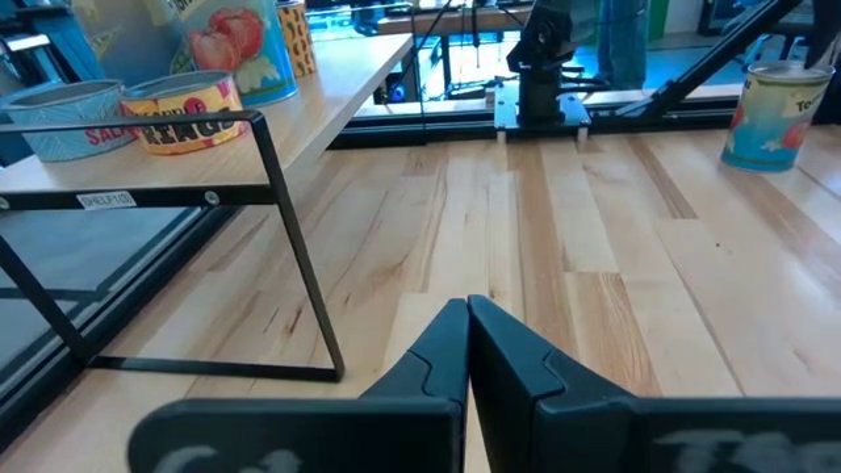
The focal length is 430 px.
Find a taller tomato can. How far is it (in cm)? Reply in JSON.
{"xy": [231, 26], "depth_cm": 28.2}
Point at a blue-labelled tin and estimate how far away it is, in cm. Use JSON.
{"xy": [83, 100], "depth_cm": 26.3}
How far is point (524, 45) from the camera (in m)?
0.535
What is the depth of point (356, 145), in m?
0.618
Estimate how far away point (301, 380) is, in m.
0.287
